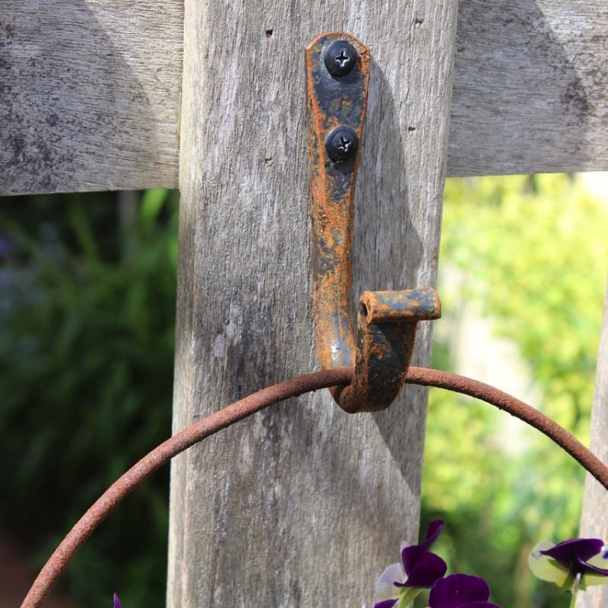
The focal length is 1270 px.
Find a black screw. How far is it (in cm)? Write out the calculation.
Position in the image: (340, 58)
Edge pixels: (336, 77), (343, 40)
Span in pixels = √((343 − 336)² + (77 − 40)²) = 38 px
True span ≈ 1.0 cm
Depth = focal length × true span / span in pixels = 1270 × 1.0 / 38 = 33.4 cm
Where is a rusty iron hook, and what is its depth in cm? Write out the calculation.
Position in the image: (336, 239)
Edge pixels: (324, 35), (375, 409)
Span in pixels = √((375 − 324)² + (409 − 35)²) = 377 px
True span ≈ 10.6 cm
Depth = focal length × true span / span in pixels = 1270 × 10.6 / 377 = 35.7 cm
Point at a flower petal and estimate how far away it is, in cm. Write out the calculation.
Position in the image: (420, 548)
Edge pixels: (403, 569), (441, 520)
Span in pixels = √((441 − 403)² + (569 − 520)²) = 62 px
True span ≈ 1.8 cm
Depth = focal length × true span / span in pixels = 1270 × 1.8 / 62 = 36.9 cm
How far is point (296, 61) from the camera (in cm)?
35.6
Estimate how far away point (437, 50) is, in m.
0.37
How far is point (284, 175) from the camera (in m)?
0.36
